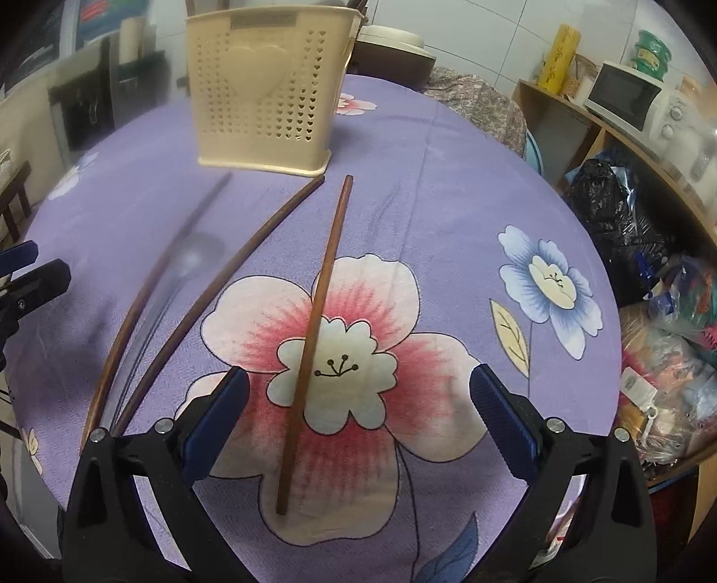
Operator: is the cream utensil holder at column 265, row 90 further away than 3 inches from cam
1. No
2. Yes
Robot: 2
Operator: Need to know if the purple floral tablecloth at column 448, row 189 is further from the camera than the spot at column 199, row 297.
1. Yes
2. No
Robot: 1
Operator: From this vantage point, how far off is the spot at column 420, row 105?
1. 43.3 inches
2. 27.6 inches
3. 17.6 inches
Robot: 3
